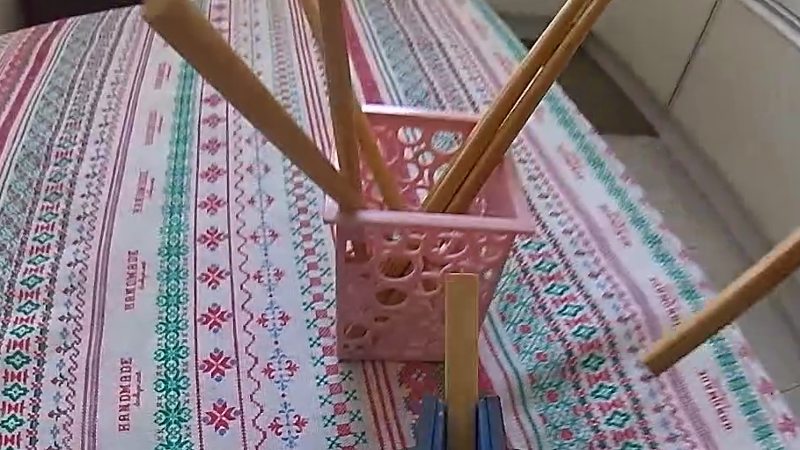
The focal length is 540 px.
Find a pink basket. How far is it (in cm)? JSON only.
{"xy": [388, 319], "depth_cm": 23.9}
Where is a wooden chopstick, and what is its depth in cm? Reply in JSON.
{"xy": [516, 88], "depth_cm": 22.2}
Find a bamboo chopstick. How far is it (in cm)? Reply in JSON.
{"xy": [462, 287], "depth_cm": 11.8}
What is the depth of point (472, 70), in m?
0.471
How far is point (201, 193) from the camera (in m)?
0.313
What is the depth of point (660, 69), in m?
1.007
